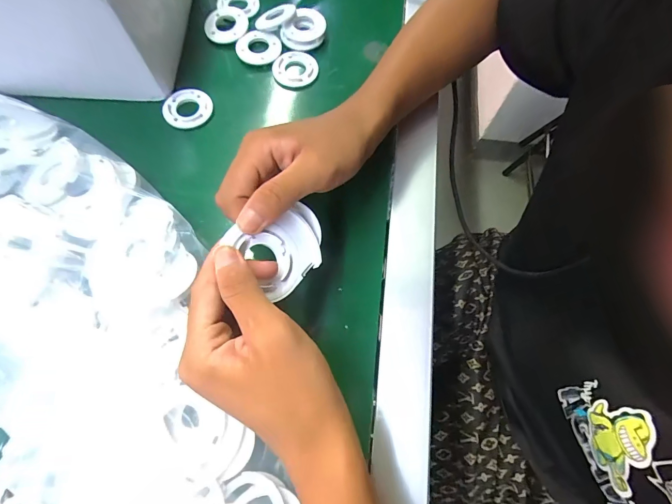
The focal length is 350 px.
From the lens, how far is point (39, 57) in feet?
0.921

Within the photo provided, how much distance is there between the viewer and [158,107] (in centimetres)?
33.1

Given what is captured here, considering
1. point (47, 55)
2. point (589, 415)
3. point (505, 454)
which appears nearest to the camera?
point (589, 415)

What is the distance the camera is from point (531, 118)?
3.439 ft

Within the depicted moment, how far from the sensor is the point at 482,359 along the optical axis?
400 millimetres

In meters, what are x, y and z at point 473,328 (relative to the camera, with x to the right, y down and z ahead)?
(0.166, 0.092, 0.414)

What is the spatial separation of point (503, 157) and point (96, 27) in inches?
51.26

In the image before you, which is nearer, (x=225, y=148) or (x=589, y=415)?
(x=589, y=415)

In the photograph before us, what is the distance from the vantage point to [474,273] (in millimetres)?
412

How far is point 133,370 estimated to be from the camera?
0.787ft

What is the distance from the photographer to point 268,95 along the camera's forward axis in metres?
0.350

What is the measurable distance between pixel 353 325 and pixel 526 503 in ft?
1.068

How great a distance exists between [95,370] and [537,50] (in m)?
0.413

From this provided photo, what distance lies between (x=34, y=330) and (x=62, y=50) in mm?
213

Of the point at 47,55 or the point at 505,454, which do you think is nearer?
the point at 47,55

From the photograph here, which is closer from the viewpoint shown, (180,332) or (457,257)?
(180,332)

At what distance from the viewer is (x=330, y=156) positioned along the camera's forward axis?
216 mm

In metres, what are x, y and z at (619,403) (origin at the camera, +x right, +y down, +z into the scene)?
(0.166, 0.089, 0.199)

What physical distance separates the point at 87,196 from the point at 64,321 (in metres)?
0.091

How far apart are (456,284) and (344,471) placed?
0.282 m

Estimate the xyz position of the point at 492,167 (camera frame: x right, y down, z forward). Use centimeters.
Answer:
(60.3, -32.5, 131.5)

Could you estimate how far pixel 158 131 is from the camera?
357 millimetres

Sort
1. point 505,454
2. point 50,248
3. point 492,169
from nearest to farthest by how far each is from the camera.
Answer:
1. point 50,248
2. point 505,454
3. point 492,169
